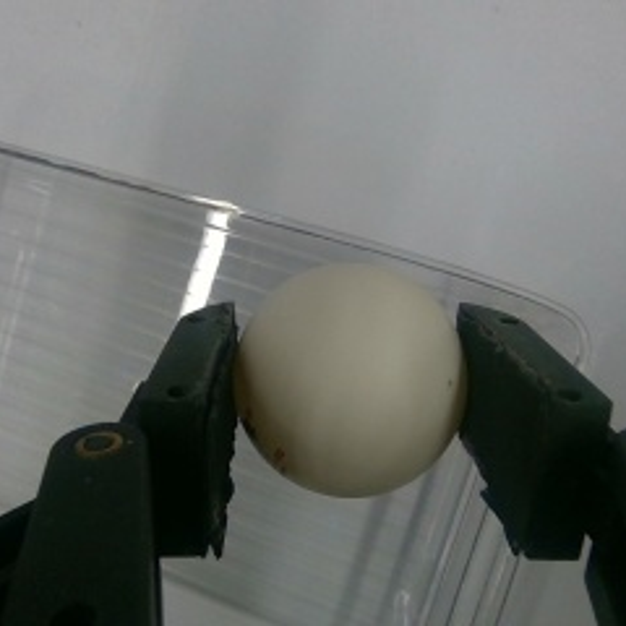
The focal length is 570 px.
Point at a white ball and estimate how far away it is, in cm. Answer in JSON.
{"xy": [348, 361], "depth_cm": 7.9}
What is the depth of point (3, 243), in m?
0.26
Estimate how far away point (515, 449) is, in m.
0.08
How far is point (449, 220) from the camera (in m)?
0.22
